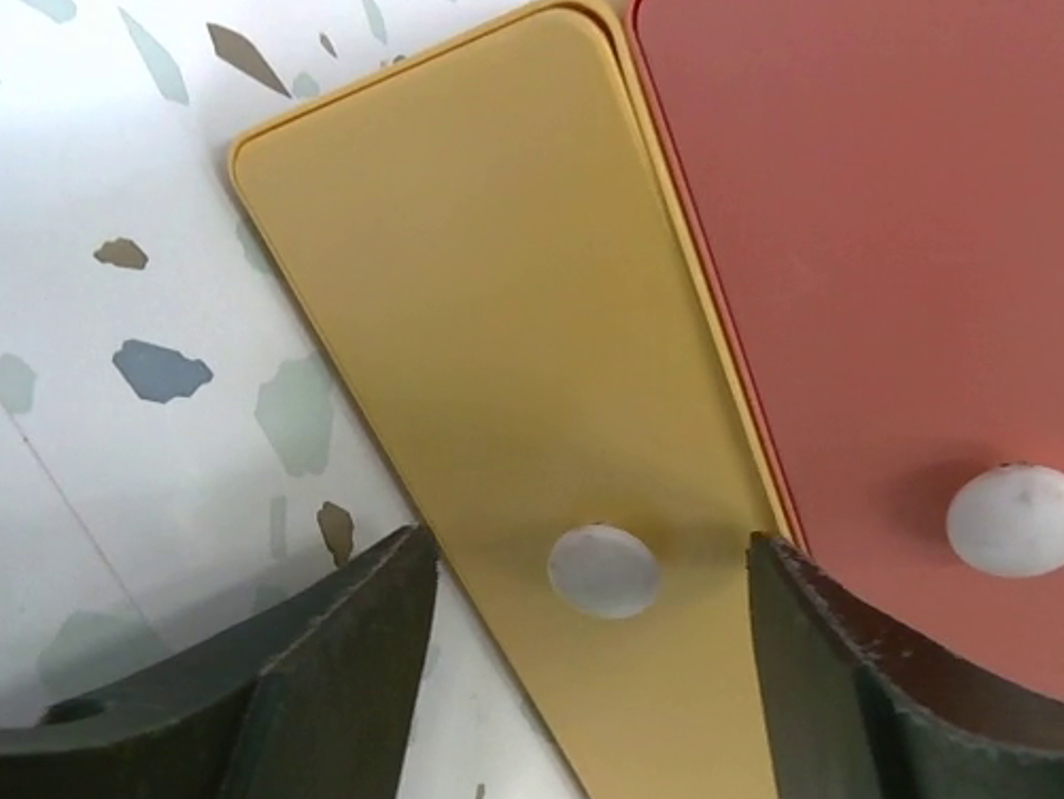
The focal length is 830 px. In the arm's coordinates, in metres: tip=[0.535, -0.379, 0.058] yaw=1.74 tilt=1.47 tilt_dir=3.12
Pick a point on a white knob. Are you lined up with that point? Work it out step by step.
White knob: at (1020, 519)
Going straight down, the gripper lands at: (402, 578)
Offset right in the image ≈ 0.014 m
Offset up in the image ≈ -0.002 m
Image right, in the arm's axes = (cos(yaw), sin(yaw)) = (cos(1.74), sin(1.74)) = (-0.168, 0.986)
Image up, in the arm's axes = (-sin(yaw), cos(yaw)) = (-0.986, -0.168)
Move = offset right × image right + offset up × image up = 0.014 × (-0.168, 0.986) + (-0.002) × (-0.986, -0.168) = (0.000, 0.014) m
Target = tip + move = (0.535, -0.379) + (0.000, 0.014) = (0.535, -0.365) m
Distance to move = √(0.000² + 0.014²) = 0.014 m
Lined up (within 0.02 m)? 0.014 < 0.02, so yes
